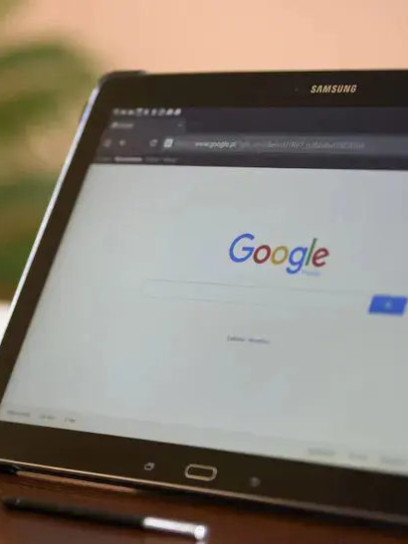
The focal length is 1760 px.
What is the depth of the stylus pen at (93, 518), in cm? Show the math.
Edge pixels: (2, 500), (207, 535)
Real size across the line of sight: about 8.7 cm
Apparent size = sqrt((207 - 2)^2 + (535 - 500)^2) = 208 px
Depth = focal length * real size / apparent size = 1760 * 8.7 / 208 = 73.6 cm
